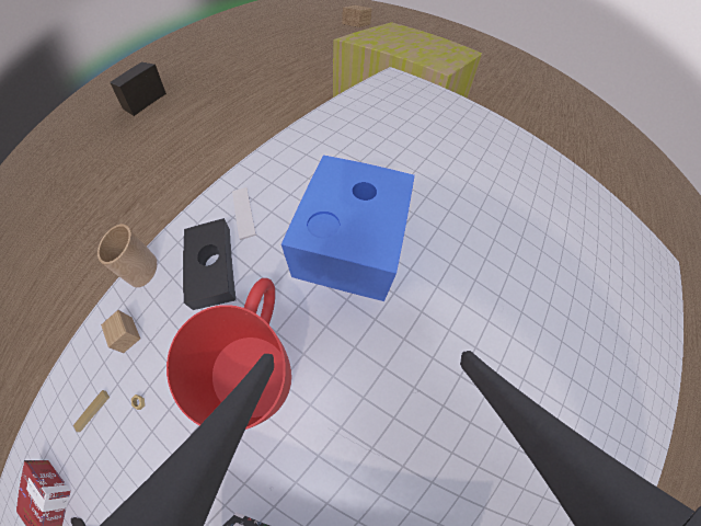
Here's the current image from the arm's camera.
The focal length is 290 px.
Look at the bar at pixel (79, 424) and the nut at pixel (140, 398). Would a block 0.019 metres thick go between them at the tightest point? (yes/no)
yes
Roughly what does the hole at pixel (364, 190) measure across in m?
around 0.022 metres
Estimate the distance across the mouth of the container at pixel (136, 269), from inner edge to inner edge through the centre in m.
around 0.041 metres
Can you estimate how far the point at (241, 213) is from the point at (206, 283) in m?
around 0.095 metres
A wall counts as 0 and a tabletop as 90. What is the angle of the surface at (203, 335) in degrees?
around 5°
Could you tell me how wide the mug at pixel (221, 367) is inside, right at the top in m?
around 0.083 metres
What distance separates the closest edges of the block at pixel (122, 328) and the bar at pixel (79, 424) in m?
around 0.048 metres
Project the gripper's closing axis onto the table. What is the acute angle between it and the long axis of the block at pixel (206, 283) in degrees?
around 74°
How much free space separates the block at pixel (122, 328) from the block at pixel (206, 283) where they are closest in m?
around 0.067 metres
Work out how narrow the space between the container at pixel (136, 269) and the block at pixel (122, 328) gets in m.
around 0.034 metres
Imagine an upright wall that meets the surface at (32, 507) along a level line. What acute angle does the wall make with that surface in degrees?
around 90°
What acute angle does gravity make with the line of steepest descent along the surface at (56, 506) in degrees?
around 0°
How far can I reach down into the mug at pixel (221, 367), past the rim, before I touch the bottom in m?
around 0.065 metres
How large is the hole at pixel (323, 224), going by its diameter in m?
around 0.026 metres
